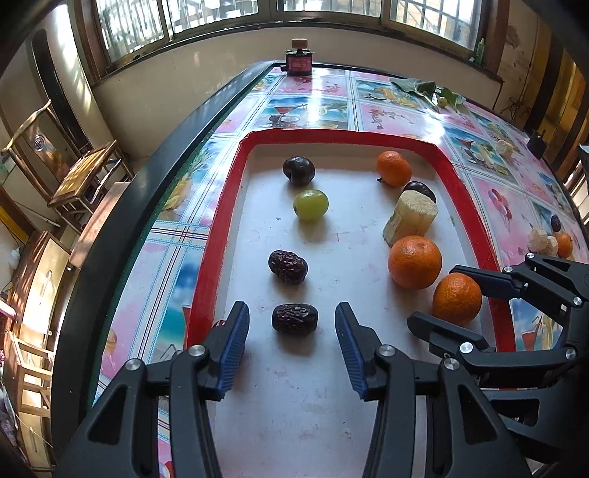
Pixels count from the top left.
When painting this scene from back to front, would the green grape at [311, 204] be painted before the red jar?
no
Which is nearer to bumping into the top border of the picture: the red jar or the green grape at [311, 204]?
the red jar
Pulled directly away from the camera, would the dark plum lead the way ahead of the red jar?
no
Dragging both straight at the camera, does the wrinkled red date reach it before the dark plum?
yes
